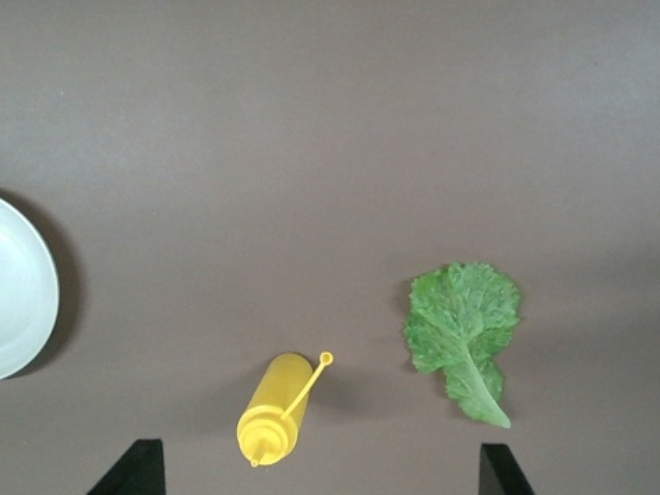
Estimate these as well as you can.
Query: Estimate the camera's range to the green lettuce leaf.
A. 0.53m B. 1.13m C. 0.12m D. 0.25m
Result: A. 0.53m
Query: distance camera the yellow squeeze bottle
A. 0.41m B. 0.26m
Result: A. 0.41m
Query: Does the green lettuce leaf appear on the right-hand side relative to the gripper?
A. No B. Yes
Result: B. Yes
Query: The yellow squeeze bottle sits on which side of the fingers, left or right?
A. left B. right
Result: A. left
